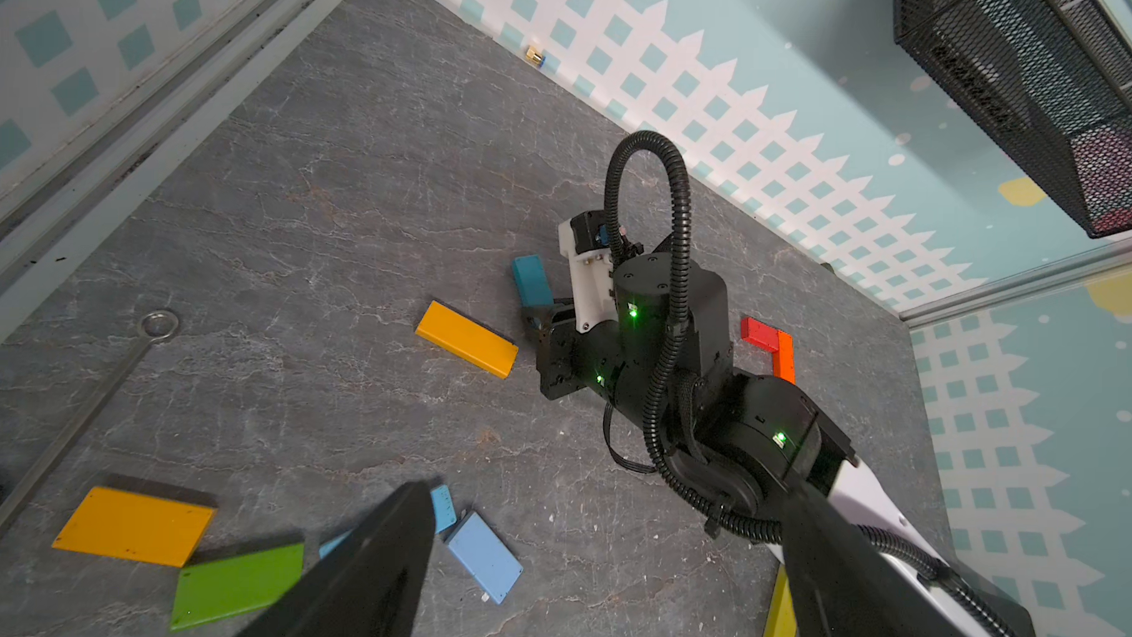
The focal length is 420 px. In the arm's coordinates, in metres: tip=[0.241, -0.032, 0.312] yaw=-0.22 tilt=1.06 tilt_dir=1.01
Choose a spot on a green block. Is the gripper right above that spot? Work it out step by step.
Green block: pixel (238, 585)
Going straight down, the gripper lands at: (402, 510)
Error right in the image ~ -0.088 m
Error up in the image ~ -0.038 m
Image right, in the arm's axes = (cos(yaw), sin(yaw)) = (cos(-0.22), sin(-0.22)) = (0.976, -0.218)
Image up, in the arm's axes = (-sin(yaw), cos(yaw)) = (0.218, 0.976)
Move = error right * image right + error up * image up = -0.088 * (0.976, -0.218) + (-0.038) * (0.218, 0.976) = (-0.094, -0.018) m
New position = tip + move = (0.241, -0.032) + (-0.094, -0.018) = (0.147, -0.050) m
Distance to move = sqrt((-0.094)**2 + (-0.018)**2) = 0.096 m
Lined up (within 0.02 m)? 0.096 >= 0.02, so no
